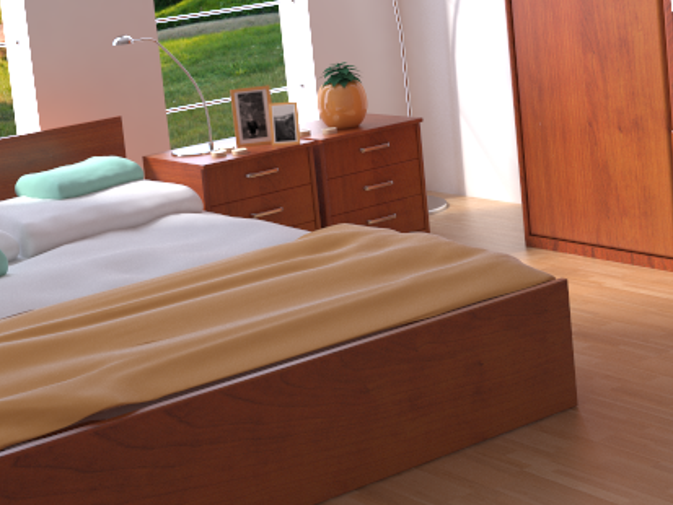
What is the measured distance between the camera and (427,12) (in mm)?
5688

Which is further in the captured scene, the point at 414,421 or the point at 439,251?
the point at 439,251

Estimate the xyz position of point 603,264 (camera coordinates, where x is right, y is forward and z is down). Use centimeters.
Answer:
(81, 457, 3)

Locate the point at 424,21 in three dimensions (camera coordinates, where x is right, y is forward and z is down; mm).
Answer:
(348, 5719, -910)

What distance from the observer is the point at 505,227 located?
5.18m

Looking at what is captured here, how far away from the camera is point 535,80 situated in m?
4.68

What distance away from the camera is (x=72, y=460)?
102 inches

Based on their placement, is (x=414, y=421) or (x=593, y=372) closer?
(x=414, y=421)

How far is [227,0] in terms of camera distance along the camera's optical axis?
23.9 ft

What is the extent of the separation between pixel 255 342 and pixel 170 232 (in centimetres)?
124

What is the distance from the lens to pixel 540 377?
331 centimetres

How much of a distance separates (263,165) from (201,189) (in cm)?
24

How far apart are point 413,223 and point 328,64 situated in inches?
35.2

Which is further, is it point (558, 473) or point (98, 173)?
point (98, 173)

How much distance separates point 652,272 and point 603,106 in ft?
1.69

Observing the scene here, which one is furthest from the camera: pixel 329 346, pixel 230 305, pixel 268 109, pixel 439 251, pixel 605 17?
pixel 268 109

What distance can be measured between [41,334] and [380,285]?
755 mm

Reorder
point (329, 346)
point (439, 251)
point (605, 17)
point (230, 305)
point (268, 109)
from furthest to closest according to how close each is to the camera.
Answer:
point (268, 109) → point (605, 17) → point (439, 251) → point (230, 305) → point (329, 346)

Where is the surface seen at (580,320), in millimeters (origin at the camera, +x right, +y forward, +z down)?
(653, 4034, 176)

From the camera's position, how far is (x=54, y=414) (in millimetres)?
2647

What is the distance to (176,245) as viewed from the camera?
3980mm

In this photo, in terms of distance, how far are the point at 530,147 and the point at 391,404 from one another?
190cm

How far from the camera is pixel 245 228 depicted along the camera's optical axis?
406 cm
